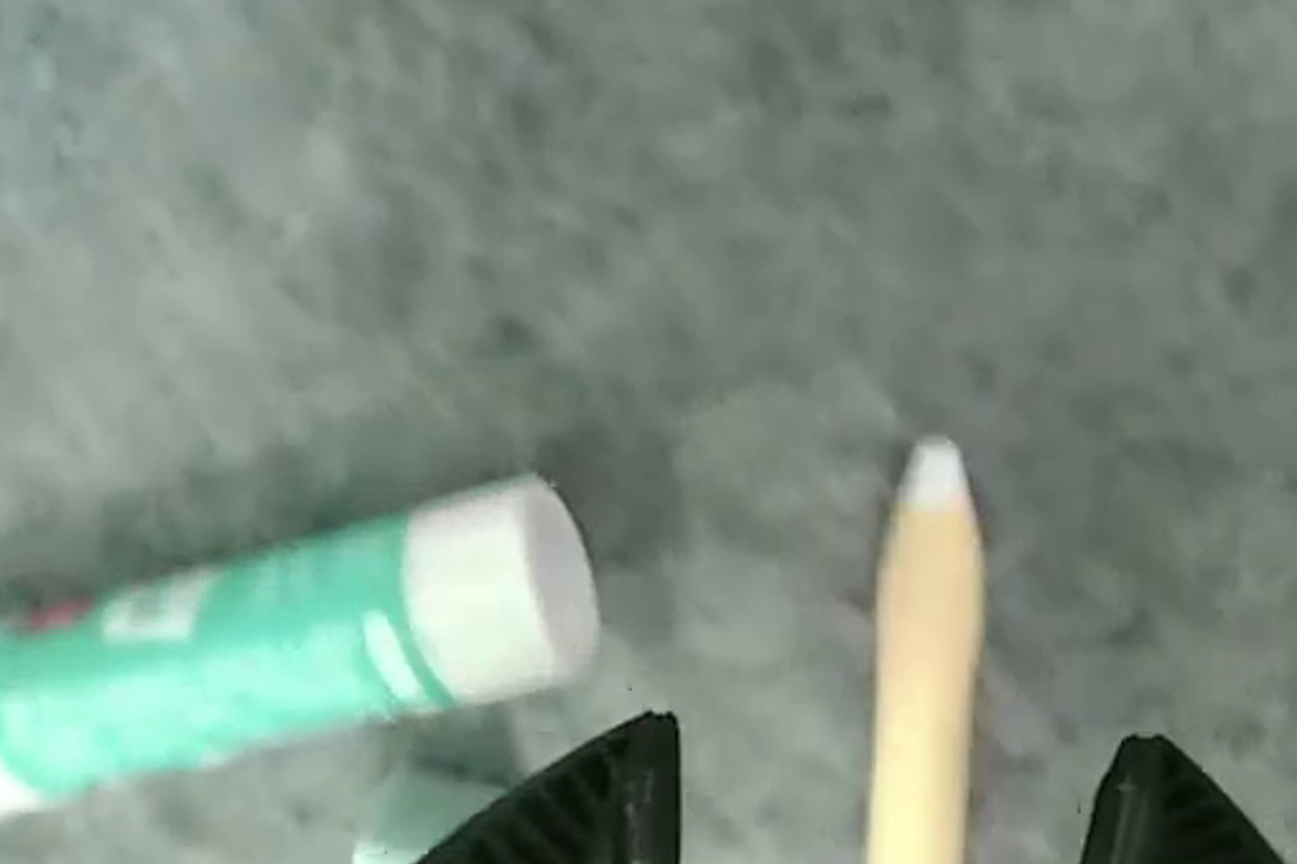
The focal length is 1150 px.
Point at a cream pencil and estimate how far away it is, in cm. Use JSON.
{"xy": [926, 697], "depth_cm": 13.3}
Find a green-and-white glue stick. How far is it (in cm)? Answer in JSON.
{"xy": [248, 648], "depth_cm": 12.3}
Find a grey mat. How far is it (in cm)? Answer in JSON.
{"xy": [1265, 263], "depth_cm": 11.5}
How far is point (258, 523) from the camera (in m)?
0.13
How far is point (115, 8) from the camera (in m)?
0.11
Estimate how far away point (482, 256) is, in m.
0.12
